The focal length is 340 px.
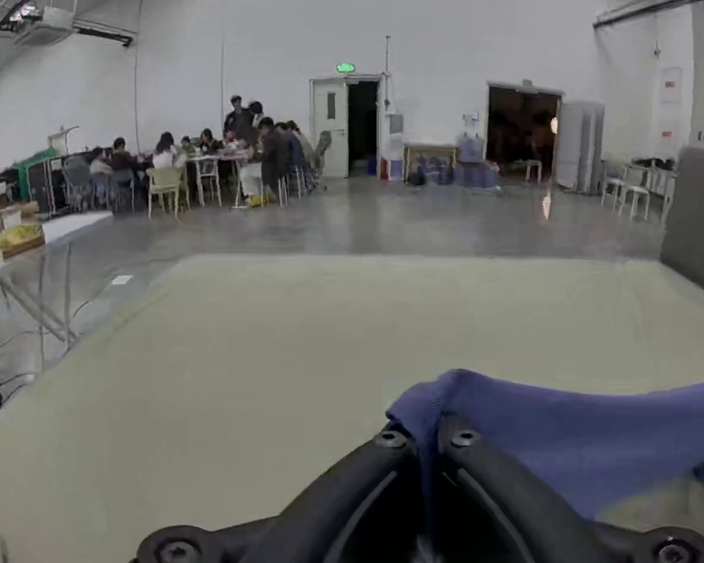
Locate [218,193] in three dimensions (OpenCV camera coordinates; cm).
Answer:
(-206.6, -128.1, 493.2)

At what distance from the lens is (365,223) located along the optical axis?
3726 millimetres

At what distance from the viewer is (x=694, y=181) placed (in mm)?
770

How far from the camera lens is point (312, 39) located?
571.4 cm

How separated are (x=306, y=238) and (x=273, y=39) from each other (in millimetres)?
5230

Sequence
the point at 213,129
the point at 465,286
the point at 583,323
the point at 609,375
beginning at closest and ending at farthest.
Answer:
the point at 609,375, the point at 583,323, the point at 465,286, the point at 213,129

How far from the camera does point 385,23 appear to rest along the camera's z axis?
542.8 centimetres

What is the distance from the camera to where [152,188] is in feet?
14.969

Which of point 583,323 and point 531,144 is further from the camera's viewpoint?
point 531,144

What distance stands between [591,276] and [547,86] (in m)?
6.737

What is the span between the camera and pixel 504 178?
6874mm

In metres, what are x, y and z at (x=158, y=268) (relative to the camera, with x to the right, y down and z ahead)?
(-1.631, -0.086, 2.647)

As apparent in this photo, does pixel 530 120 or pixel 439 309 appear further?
pixel 530 120

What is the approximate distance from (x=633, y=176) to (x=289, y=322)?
22.928 feet

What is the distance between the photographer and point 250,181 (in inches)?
177.64

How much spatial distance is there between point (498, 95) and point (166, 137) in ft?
20.337

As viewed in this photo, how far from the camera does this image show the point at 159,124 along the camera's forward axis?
6.696 m

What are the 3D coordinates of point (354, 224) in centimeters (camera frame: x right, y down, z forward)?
(2.1, -61.4, 367.2)

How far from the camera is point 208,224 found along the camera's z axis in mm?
3999

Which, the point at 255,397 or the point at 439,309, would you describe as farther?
the point at 439,309

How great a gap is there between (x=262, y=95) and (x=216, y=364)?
7001 mm

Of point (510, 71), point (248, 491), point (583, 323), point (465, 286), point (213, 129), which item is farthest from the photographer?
point (213, 129)

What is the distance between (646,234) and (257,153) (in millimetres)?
5141
